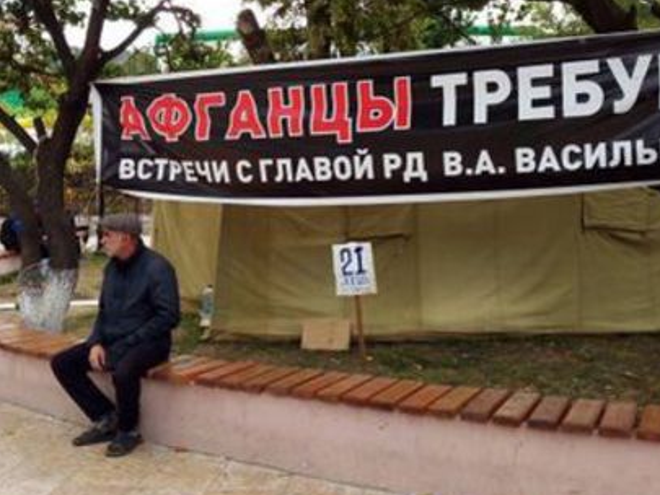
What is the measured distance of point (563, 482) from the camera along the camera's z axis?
13.6 feet

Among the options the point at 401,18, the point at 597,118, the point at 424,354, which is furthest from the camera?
the point at 401,18

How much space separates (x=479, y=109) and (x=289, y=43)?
24.0ft

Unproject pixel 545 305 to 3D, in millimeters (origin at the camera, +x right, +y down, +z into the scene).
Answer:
(1958, 527, 8264)

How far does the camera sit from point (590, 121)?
539cm

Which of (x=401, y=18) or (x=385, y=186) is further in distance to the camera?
(x=401, y=18)

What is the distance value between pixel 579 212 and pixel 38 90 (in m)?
5.66

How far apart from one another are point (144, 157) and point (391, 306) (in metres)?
2.78

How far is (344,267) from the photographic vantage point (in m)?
6.28

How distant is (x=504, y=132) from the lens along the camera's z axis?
560 cm

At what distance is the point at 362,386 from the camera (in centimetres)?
477

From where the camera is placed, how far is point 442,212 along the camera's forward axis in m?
8.27

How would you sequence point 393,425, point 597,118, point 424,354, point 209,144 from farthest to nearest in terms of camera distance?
1. point 424,354
2. point 209,144
3. point 597,118
4. point 393,425

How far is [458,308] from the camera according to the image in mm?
8205

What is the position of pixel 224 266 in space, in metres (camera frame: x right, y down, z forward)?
(-0.99, 0.17, 8.36)

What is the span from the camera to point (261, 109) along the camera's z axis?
6280 mm

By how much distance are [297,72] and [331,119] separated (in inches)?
16.0

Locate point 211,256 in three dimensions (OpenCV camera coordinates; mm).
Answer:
(-1294, 97, 9726)

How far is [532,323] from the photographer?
324 inches

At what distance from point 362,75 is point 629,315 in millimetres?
4005

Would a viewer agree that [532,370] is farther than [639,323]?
No

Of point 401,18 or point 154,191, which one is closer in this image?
point 154,191

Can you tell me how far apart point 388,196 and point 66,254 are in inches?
125
